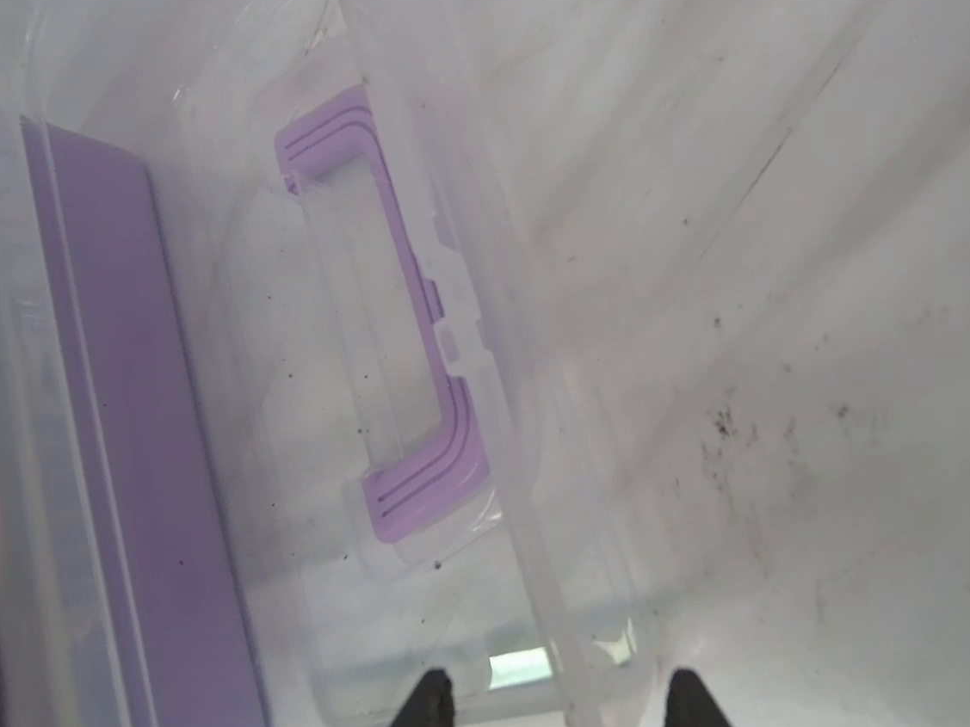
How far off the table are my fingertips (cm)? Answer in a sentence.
The tool tip's height over the table is 5.3 centimeters.

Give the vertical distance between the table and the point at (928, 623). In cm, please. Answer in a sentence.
Measured up from the table, the point at (928, 623) is at 0.0 centimeters.

